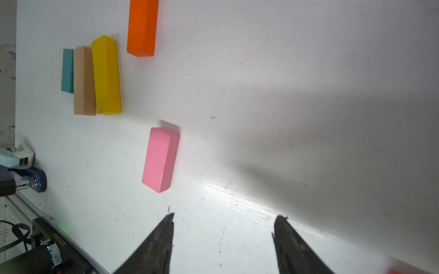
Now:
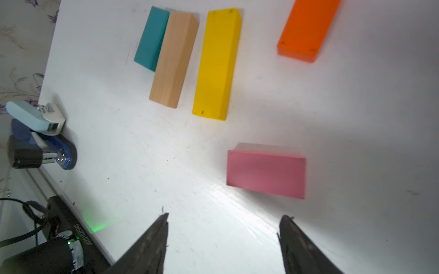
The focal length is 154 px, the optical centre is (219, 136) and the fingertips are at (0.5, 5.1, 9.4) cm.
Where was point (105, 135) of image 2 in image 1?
[60, 154]
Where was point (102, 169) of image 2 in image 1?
[63, 181]
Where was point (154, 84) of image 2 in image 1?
[75, 102]
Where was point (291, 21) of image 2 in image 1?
[129, 34]
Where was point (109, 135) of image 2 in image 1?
[63, 153]
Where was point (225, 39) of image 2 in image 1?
[103, 57]
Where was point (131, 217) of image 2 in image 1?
[87, 210]
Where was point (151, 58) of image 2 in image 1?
[69, 84]
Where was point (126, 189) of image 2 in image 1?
[80, 189]
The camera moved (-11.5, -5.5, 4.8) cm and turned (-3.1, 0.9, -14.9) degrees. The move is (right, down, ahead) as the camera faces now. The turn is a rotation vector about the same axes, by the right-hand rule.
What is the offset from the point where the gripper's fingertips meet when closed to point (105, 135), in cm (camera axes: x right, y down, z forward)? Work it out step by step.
Same point in image 1: (60, 154)
Lens distortion: small
With the camera's turn undone = (60, 154) rotated by (3.1, -0.9, 14.9) degrees = (56, 103)
Shift in x = 56 - 105 = -49 px
Pixels from centre = 56 - 219 = -163 px
Depth = (focal length * move right - pixels from centre * move ahead) / shift = (154 * (-11.5) - (-163) * 4.8) / (-49) = (-1771 - (-782.4)) / (-49) = -988.6 / (-49) = 20.2 cm
Right of the camera = (x - centre x) * depth / focal length = (105 - 219) * 20.2 / 154 = -15.0 cm
Down from the camera = (y - centre y) * depth / focal length = (135 - 136) * 20.2 / 154 = -0.1 cm
From the fingertips = (right, down, depth) - fingertips = (-15.0, -0.1, 20.2) - (0.5, 5.1, 9.4) = (-15.5, -5.2, 10.8) cm
Between the fingers? no
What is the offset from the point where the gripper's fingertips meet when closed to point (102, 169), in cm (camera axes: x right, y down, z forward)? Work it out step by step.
Same point in image 1: (63, 181)
Lens distortion: small
With the camera's turn undone = (63, 181) rotated by (3.1, -0.9, 14.9) degrees = (54, 131)
Shift in x = 54 - 102 = -48 px
Pixels from centre = 54 - 219 = -165 px
Depth = (focal length * move right - pixels from centre * move ahead) / shift = (154 * (-11.5) - (-165) * 4.8) / (-48) = (-1771 - (-792)) / (-48) = -979 / (-48) = 20.4 cm
Right of the camera: about -15.6 cm
Down from the camera: about 4.1 cm
From the fingertips = (right, down, depth) - fingertips = (-15.6, 4.1, 20.4) - (0.5, 5.1, 9.4) = (-16.1, -1.0, 11.0) cm
Between the fingers? no
